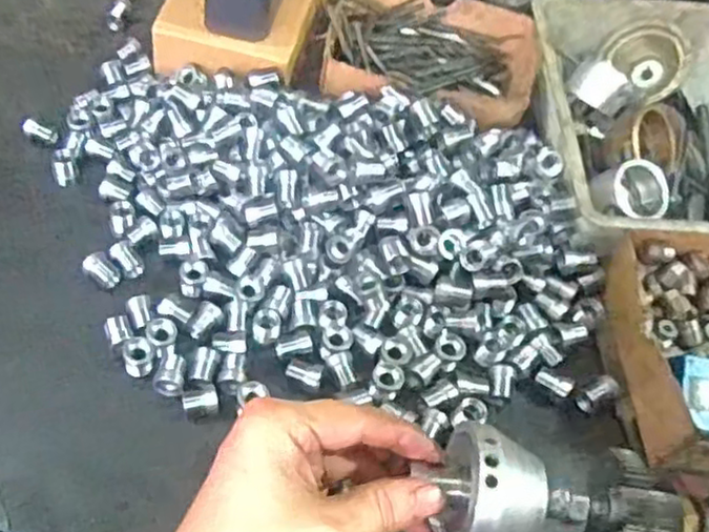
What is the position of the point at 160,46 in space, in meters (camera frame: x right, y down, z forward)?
(-0.165, -0.184, 0.619)

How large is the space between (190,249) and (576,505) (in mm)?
323

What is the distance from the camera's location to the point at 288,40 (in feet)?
2.062

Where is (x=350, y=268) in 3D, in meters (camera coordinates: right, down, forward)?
(-0.005, 0.003, 0.536)

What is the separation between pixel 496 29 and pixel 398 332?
319mm

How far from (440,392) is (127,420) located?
207 mm

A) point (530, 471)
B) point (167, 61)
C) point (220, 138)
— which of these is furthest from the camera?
point (167, 61)

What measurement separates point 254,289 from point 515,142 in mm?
254

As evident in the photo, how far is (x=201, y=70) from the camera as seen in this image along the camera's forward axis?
62.6cm

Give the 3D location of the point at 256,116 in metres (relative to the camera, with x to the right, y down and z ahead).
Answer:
(-0.076, -0.113, 0.568)

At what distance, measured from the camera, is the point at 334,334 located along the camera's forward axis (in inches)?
19.92

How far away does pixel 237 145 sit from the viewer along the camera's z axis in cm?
55.6

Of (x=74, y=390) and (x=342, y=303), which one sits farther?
(x=342, y=303)

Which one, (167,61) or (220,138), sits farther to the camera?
(167,61)

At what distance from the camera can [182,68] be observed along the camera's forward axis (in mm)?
616

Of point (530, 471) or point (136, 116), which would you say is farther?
point (136, 116)

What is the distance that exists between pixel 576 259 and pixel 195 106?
1.007ft

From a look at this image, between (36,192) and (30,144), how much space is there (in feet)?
0.168

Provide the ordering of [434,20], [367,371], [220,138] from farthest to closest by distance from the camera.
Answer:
1. [434,20]
2. [220,138]
3. [367,371]

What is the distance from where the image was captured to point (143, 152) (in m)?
0.567

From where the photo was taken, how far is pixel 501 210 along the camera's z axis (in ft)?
1.884

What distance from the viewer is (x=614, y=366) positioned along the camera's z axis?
56.3 cm

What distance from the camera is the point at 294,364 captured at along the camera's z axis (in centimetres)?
49.2
